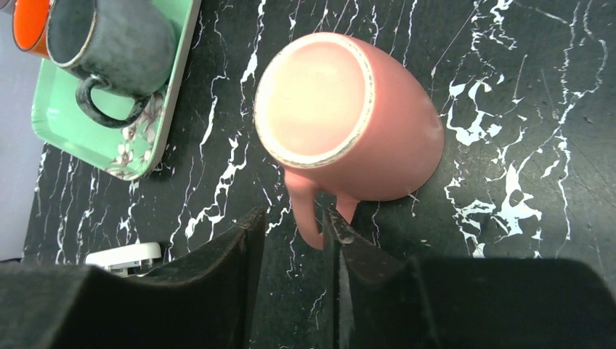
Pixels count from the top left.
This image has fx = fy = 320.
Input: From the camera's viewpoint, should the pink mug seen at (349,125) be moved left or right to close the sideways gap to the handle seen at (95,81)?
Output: left
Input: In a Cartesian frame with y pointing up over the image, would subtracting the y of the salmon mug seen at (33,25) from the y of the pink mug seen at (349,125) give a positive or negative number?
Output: negative
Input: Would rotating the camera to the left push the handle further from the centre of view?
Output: no
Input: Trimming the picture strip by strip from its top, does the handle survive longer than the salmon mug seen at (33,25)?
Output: yes
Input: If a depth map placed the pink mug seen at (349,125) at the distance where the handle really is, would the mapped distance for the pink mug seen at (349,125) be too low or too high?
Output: too high
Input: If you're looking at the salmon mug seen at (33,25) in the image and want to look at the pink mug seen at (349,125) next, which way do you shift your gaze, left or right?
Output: right
